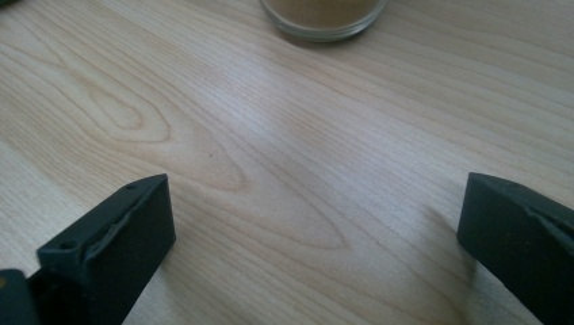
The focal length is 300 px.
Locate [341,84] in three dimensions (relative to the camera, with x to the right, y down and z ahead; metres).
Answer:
(0.026, -0.037, 0.139)

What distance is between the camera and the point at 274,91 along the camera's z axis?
0.139 meters

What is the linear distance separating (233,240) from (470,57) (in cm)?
14.1

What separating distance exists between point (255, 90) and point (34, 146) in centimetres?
10.2

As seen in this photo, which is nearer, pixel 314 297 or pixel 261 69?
pixel 314 297

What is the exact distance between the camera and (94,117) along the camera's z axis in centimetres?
13.8

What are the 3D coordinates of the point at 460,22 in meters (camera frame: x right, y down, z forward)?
(0.093, -0.074, 0.155)

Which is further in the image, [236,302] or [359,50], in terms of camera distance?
[359,50]

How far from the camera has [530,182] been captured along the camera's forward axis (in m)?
0.114

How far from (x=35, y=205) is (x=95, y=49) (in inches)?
3.43

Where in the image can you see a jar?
(322, 14)

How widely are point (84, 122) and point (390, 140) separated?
139mm

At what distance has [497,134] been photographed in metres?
0.124

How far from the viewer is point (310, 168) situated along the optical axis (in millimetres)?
121

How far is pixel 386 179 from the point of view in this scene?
0.118m

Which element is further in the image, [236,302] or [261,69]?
[261,69]

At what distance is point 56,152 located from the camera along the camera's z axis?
0.426 feet

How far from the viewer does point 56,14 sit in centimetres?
16.9
